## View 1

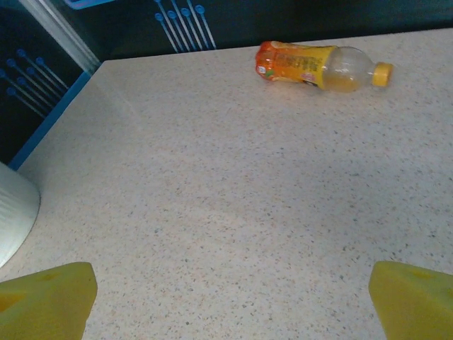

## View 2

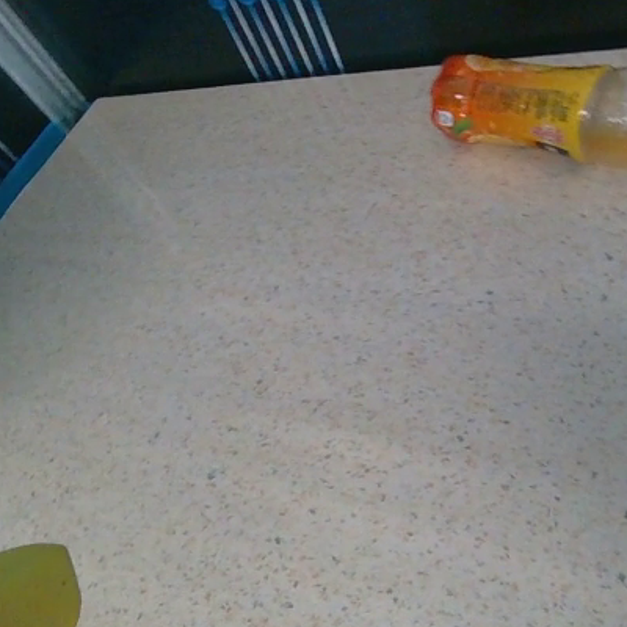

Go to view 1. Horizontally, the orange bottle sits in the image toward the right.
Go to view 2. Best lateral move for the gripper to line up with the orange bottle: right.
